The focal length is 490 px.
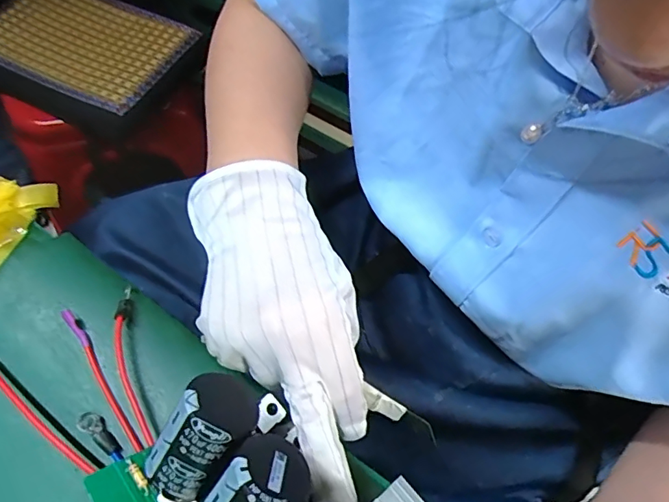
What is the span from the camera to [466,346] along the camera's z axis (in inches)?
15.25

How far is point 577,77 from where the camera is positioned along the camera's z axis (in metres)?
0.217

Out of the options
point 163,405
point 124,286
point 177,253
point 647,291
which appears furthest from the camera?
point 177,253

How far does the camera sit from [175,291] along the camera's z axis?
0.387 meters

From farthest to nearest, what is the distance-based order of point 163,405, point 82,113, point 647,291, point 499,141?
point 82,113, point 163,405, point 499,141, point 647,291

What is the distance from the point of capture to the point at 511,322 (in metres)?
0.299

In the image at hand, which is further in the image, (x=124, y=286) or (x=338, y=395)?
(x=124, y=286)

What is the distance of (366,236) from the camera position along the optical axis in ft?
1.554

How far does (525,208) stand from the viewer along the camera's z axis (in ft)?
0.918

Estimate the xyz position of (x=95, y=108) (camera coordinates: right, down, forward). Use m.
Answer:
(-0.338, -0.202, 0.695)

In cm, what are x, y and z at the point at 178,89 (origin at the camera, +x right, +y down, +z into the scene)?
(-25.0, -25.9, 79.0)

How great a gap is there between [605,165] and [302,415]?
19.3 centimetres

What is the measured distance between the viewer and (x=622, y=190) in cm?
23.8

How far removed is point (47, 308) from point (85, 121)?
492 mm

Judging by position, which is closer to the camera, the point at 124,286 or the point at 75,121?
the point at 124,286

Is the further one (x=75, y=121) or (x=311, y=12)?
(x=75, y=121)

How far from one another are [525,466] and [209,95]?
0.385 metres

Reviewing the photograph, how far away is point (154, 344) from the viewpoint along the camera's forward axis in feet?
1.037

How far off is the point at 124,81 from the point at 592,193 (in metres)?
0.687

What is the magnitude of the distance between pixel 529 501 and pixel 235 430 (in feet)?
1.135

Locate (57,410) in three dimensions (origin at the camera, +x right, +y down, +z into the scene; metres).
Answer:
(-0.162, 0.093, 0.286)

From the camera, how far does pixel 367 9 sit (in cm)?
28.9

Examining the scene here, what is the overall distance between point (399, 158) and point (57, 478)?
27.9cm
